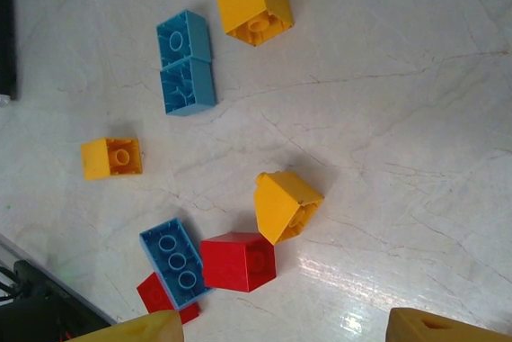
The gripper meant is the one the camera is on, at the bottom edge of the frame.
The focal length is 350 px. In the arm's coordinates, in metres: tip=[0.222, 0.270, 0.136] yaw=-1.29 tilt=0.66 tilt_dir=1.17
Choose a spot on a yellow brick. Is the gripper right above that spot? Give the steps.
Yellow brick: at (252, 4)
Where the gripper would land: (397, 244)
Gap right in the picture ≈ -0.071 m
Gap up in the picture ≈ 0.135 m
Picture right, in the arm's axes = (cos(yaw), sin(yaw)) = (cos(-1.29), sin(-1.29)) = (0.277, -0.961)
Picture up, in the arm's axes = (-sin(yaw), cos(yaw)) = (0.961, 0.277)
Move = gap right × picture right + gap up × picture up = -0.071 × (0.277, -0.961) + 0.135 × (0.961, 0.277) = (0.110, 0.106) m
New position = tip + move = (0.222, 0.270) + (0.110, 0.106) = (0.332, 0.376) m
Distance to move = √(0.110² + 0.106²) = 0.153 m
Lined up (within 0.02 m)? 0.153 ≥ 0.02, so no
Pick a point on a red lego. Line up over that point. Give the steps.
Red lego: at (239, 262)
Where the gripper would land: (397, 244)
Gap right in the picture ≈ -0.089 m
Gap up in the picture ≈ -0.015 m
Picture right, in the arm's axes = (cos(yaw), sin(yaw)) = (cos(-1.29), sin(-1.29)) = (0.277, -0.961)
Picture up, in the arm's axes = (-sin(yaw), cos(yaw)) = (0.961, 0.277)
Move = gap right × picture right + gap up × picture up = -0.089 × (0.277, -0.961) + (-0.015) × (0.961, 0.277) = (-0.039, 0.081) m
New position = tip + move = (0.222, 0.270) + (-0.039, 0.081) = (0.183, 0.351) m
Distance to move = √((-0.039)² + 0.081²) = 0.090 m
Already lined up (within 0.02 m)? 0.090 ≥ 0.02, so no
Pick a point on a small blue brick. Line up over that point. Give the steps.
Small blue brick: at (187, 82)
Where the gripper would land: (397, 244)
Gap right in the picture ≈ -0.146 m
Gap up in the picture ≈ 0.108 m
Picture right, in the arm's axes = (cos(yaw), sin(yaw)) = (cos(-1.29), sin(-1.29)) = (0.277, -0.961)
Picture up, in the arm's axes = (-sin(yaw), cos(yaw)) = (0.961, 0.277)
Move = gap right × picture right + gap up × picture up = -0.146 × (0.277, -0.961) + 0.108 × (0.961, 0.277) = (0.063, 0.170) m
New position = tip + move = (0.222, 0.270) + (0.063, 0.170) = (0.285, 0.440) m
Distance to move = √(0.063² + 0.170²) = 0.181 m
Already lined up (within 0.02 m)? 0.181 ≥ 0.02, so no
